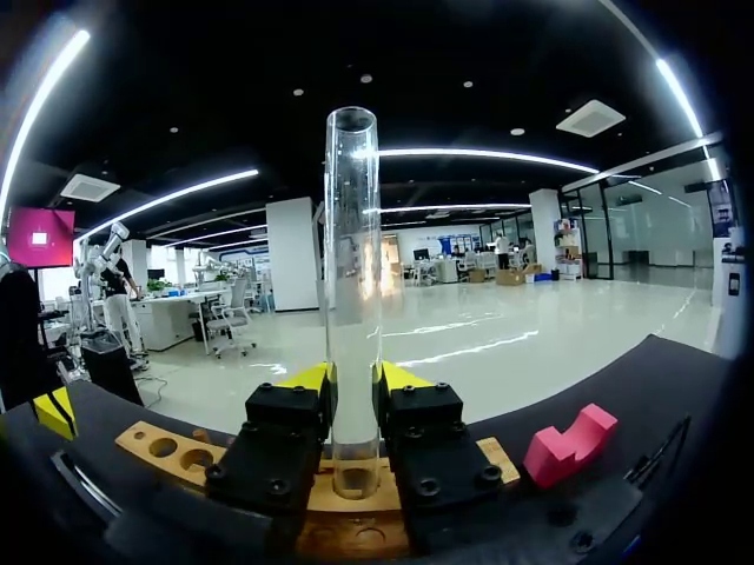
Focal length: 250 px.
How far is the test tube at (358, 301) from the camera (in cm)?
10.3
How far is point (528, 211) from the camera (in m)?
5.334
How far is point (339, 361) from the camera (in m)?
0.101
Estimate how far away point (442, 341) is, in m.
2.604
